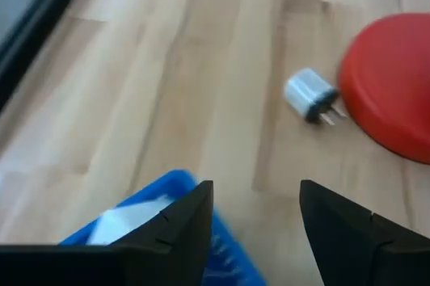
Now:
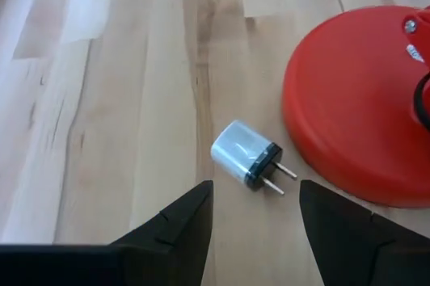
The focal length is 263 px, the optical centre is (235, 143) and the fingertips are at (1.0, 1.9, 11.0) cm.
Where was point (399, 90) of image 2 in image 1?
out of view
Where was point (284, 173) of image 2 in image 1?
[335, 112]
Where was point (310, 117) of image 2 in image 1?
[363, 78]
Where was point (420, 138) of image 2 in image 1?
out of view
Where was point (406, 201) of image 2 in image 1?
[421, 156]
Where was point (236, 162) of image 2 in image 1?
[303, 94]
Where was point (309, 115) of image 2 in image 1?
[363, 77]
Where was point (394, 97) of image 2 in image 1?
out of view
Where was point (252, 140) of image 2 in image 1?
[317, 83]
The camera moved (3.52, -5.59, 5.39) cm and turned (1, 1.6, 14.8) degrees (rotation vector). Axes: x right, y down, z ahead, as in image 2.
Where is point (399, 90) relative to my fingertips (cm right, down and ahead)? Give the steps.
In image 1: out of view, so can't triangulate
Depth by eye ≈ 15.6 cm
Right of the camera ≈ 9.9 cm
Down from the camera ≈ -3.2 cm
From the fingertips = (right, down, depth) − fingertips = (9.9, -3.2, 15.6) − (1.0, 1.9, 11.0) = (8.9, -5.1, 4.6) cm
Between the fingers? no
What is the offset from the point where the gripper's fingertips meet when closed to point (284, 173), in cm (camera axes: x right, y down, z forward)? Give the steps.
In image 1: (335, 112)
Lens distortion: small
Without the rotation = (335, 112) rotated by (-1, -1.6, -14.8) degrees = (316, 94)
Parallax in y = 94 − 173 = -79 px
Pixels from centre = 94 − 143 = -49 px
Depth = (focal length × move down − pixels from centre × move ahead) / parallax = (263 × (-5.59) − (-49) × 5.39) / (-79) = (-1470.17 − (-264.11)) / (-79) = -1206.06 / (-79) = 15.3 cm
Right of the camera = (x − centre x) × depth / focal length = (284 − 235) × 15.3 / 263 = 2.9 cm
Down from the camera = (y − centre y) × depth / focal length = (173 − 143) × 15.3 / 263 = 1.7 cm
From the fingertips = (right, down, depth) − fingertips = (2.9, 1.7, 15.3) − (1.0, 1.9, 11.0) = (1.9, -0.2, 4.3) cm
Between the fingers? no
